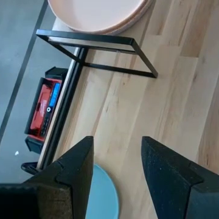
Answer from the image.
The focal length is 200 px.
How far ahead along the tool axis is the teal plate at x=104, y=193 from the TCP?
25.0 cm
